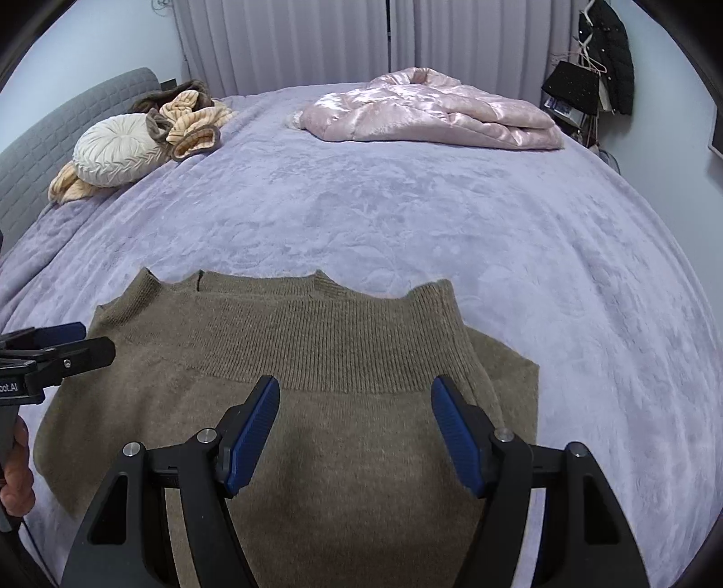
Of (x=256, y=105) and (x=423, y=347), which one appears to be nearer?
(x=423, y=347)

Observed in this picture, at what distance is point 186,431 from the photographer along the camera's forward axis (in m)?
0.15

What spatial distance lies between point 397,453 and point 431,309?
0.10 meters

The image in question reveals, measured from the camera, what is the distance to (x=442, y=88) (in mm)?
718

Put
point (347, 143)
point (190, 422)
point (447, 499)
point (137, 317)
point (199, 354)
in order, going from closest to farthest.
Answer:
point (447, 499) < point (190, 422) < point (199, 354) < point (137, 317) < point (347, 143)

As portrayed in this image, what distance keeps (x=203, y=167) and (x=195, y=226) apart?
10.23 inches

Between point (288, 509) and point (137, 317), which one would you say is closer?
point (288, 509)

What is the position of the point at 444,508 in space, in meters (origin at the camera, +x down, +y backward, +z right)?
(0.118, -0.116, 0.047)

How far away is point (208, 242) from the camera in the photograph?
0.30m

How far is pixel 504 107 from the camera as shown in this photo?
44.4 centimetres

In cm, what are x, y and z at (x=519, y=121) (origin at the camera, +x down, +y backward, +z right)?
(-37.1, -43.9, 33.6)

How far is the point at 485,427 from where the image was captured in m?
0.08

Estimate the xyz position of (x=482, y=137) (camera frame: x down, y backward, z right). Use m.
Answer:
(-0.300, -0.435, 0.231)

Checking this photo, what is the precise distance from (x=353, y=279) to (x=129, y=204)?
609mm

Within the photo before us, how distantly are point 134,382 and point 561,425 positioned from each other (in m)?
0.35

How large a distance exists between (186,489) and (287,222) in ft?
0.96

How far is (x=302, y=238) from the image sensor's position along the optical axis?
11.13 inches

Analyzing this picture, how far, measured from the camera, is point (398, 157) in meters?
0.40

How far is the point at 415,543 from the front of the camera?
10.3cm

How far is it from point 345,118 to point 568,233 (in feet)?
1.48

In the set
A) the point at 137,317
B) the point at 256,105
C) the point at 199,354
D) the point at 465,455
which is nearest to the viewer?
the point at 465,455

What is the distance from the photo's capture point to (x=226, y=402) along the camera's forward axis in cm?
17.0

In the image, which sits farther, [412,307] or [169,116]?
[169,116]
